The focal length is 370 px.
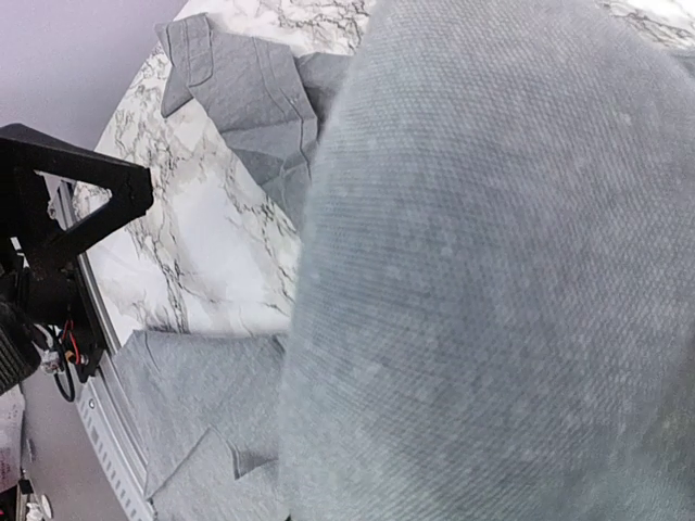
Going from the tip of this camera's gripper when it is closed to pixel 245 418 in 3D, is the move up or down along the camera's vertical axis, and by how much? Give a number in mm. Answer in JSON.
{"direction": "down", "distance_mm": 44}

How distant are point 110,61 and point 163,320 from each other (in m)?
0.382

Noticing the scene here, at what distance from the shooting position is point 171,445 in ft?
0.781

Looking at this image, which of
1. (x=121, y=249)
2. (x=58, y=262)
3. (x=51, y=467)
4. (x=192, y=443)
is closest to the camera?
(x=58, y=262)

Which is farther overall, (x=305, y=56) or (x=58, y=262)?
(x=305, y=56)

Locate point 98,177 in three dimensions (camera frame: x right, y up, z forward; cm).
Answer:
(-8.2, 2.8, 10.8)

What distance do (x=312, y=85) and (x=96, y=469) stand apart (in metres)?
0.420

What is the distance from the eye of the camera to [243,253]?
229 millimetres

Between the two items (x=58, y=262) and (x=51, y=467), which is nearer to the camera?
(x=58, y=262)

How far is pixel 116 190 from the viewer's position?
11.2 centimetres

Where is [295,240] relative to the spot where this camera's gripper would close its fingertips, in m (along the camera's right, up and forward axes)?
(-0.025, 0.062, 0.117)

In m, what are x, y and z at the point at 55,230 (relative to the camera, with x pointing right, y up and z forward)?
(-0.118, 0.011, 0.126)

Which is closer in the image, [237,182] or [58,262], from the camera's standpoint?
[58,262]

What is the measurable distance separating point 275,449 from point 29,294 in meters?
0.304

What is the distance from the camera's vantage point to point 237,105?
24.4cm

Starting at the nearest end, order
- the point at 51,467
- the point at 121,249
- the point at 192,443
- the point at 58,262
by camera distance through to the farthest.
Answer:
1. the point at 58,262
2. the point at 192,443
3. the point at 121,249
4. the point at 51,467

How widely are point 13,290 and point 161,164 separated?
0.203 meters

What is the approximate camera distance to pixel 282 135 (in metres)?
0.210

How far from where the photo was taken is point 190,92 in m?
0.295

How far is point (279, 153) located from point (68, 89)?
1.328 feet

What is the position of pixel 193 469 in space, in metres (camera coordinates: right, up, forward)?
(-0.103, -0.151, 0.225)

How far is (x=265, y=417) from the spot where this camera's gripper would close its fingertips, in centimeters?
11.9

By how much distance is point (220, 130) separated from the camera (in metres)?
0.258

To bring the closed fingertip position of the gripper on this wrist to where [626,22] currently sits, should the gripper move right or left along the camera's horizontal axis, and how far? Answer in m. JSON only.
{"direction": "right", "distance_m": 0.153}

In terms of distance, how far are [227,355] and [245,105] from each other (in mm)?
165

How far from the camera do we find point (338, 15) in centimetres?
22.8

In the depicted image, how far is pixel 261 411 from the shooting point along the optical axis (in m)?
0.200
